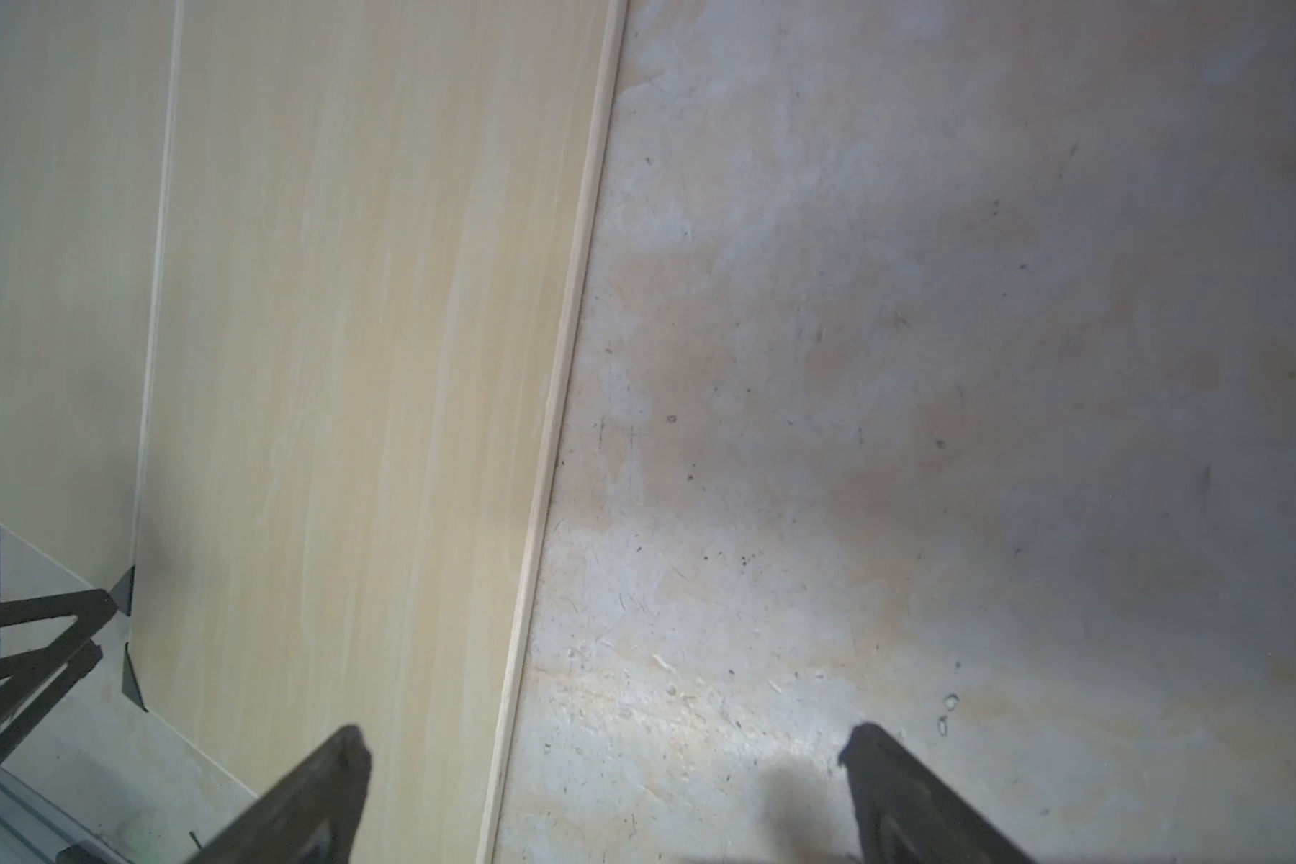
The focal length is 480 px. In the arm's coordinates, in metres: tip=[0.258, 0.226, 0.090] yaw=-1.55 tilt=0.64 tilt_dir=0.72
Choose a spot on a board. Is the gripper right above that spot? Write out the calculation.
Board: pixel (392, 136)
Where the gripper would land: (709, 624)
Error right in the image ≈ -0.143 m
Error up in the image ≈ 0.187 m
Image right, in the arm's axes = (cos(yaw), sin(yaw)) = (cos(-1.55), sin(-1.55)) = (0.021, -1.000)
Image up, in the arm's axes = (-sin(yaw), cos(yaw)) = (1.000, 0.021)
Move = error right × image right + error up × image up = -0.143 × (0.021, -1.000) + 0.187 × (1.000, 0.021) = (0.184, 0.147) m
Goal = tip + move = (0.258, 0.226) + (0.184, 0.147) = (0.442, 0.373) m
Length of the move = √(0.184² + 0.147²) = 0.236 m
Lined up (within 0.02 m)? 0.236 ≥ 0.02, so no
